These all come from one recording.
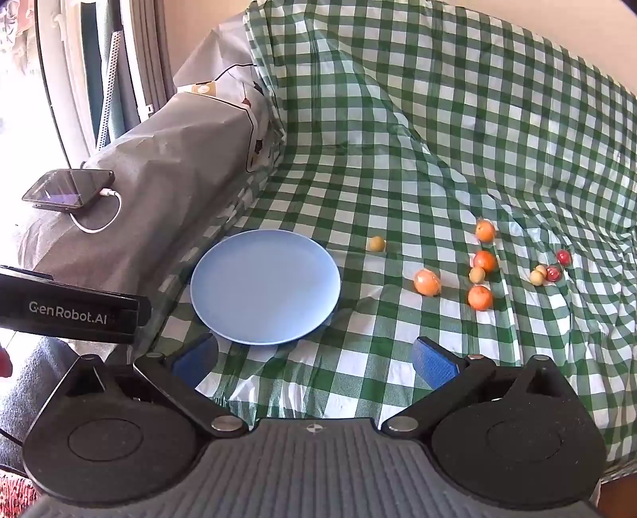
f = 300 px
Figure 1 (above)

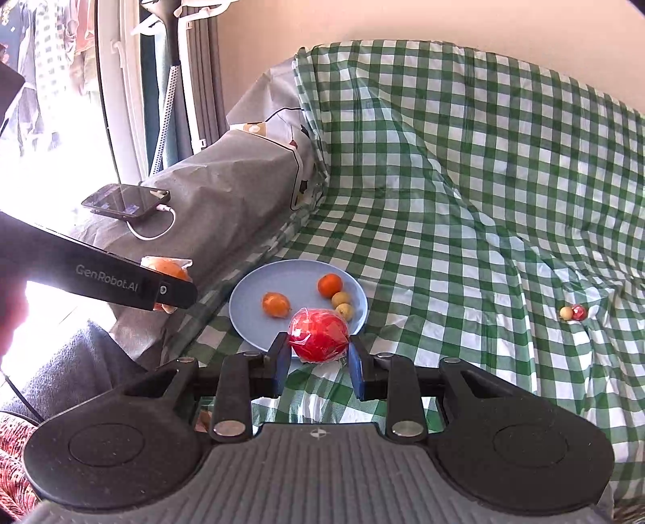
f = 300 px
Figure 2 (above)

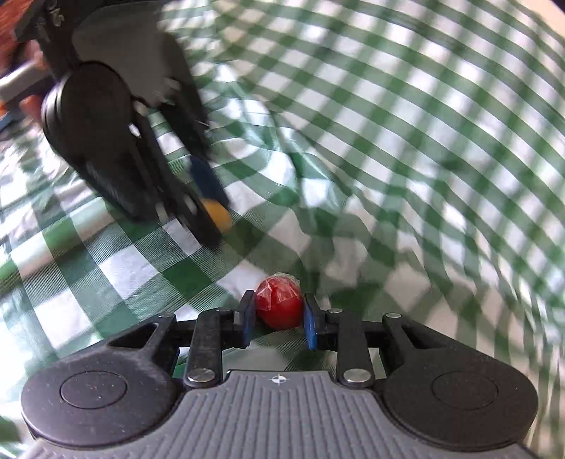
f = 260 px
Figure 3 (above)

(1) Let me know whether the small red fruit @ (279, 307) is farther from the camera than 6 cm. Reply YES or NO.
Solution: YES
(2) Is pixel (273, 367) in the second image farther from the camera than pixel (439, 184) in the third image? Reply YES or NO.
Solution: NO
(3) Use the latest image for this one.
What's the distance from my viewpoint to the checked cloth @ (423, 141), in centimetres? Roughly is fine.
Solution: 31 cm
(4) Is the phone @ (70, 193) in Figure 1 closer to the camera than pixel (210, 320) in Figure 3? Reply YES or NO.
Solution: NO
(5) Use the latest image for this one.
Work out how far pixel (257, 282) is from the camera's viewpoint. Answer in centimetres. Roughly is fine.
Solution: 17 cm
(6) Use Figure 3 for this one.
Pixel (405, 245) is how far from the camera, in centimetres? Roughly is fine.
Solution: 21 cm
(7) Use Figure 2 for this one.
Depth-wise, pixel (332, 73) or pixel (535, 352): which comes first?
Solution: Pixel (535, 352)
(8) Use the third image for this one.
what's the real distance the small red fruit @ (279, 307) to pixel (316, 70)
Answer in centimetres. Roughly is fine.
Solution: 36 cm
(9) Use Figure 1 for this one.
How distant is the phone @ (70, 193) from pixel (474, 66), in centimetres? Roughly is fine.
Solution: 79 cm
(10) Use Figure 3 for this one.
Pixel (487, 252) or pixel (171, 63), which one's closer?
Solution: Pixel (171, 63)
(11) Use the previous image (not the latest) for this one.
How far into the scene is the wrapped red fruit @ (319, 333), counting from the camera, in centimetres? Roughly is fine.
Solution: 13 cm
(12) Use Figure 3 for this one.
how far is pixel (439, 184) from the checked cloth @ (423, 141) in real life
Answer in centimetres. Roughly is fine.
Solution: 7 cm
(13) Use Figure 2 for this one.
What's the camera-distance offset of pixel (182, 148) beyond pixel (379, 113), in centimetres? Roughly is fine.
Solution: 24 cm
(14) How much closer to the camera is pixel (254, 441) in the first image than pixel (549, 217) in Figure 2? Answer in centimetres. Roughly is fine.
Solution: 51 cm
